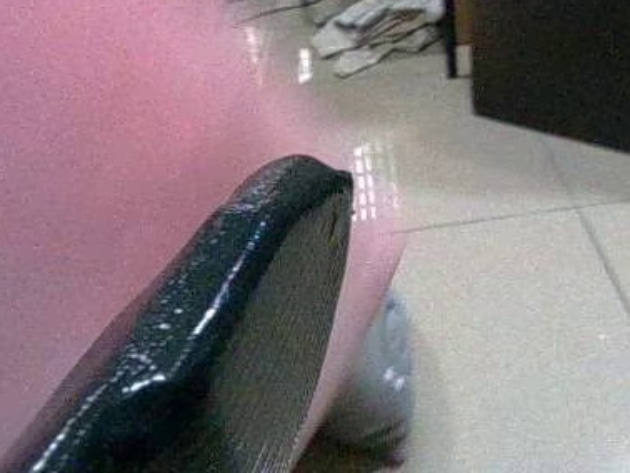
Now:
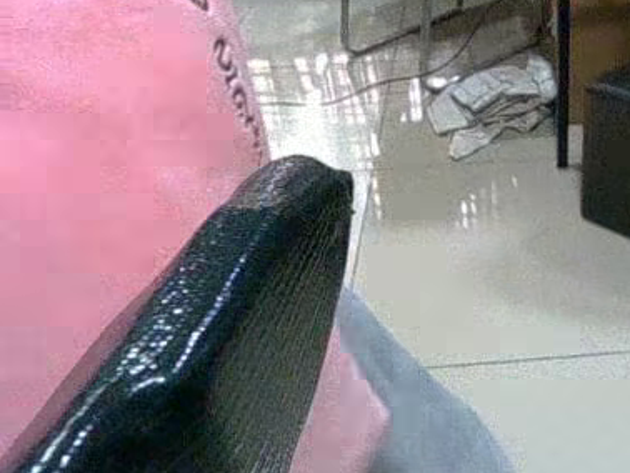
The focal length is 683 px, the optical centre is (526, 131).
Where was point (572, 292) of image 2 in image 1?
[466, 172]
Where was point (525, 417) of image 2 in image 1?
[421, 277]
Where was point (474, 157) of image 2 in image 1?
[361, 74]
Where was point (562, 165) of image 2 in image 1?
[452, 76]
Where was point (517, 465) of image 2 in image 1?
[413, 316]
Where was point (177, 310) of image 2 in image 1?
on the gripper
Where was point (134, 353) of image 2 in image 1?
on the gripper
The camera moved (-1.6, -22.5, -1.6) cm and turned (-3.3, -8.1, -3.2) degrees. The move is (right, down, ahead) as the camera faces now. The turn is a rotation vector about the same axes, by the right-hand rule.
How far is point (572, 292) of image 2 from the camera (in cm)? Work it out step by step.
In image 1: (466, 172)
Lens distortion: small
With the camera's turn undone = (466, 172) rotated by (3.3, 8.1, 3.2) degrees = (562, 132)
Disparity in y = 132 - 292 = -160 px
Pixels from centre = 132 - 131 = 1 px
Depth = (focal length * move down - pixels from centre * move ahead) / disparity = (683 * (-22.5) - 1 * (-1.6)) / (-160) = (-15367.5 - (-1.6)) / (-160) = -15365.9 / (-160) = 96.0 cm
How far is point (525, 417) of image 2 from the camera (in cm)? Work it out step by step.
In image 1: (421, 277)
Lens distortion: small
With the camera's turn undone = (421, 277) rotated by (3.3, 8.1, 3.2) degrees = (512, 231)
Disparity in y = 231 - 417 = -186 px
Pixels from centre = 231 - 131 = 100 px
Depth = (focal length * move down - pixels from centre * move ahead) / disparity = (683 * (-22.5) - 100 * (-1.6)) / (-186) = (-15367.5 - (-160)) / (-186) = -15207.5 / (-186) = 81.8 cm
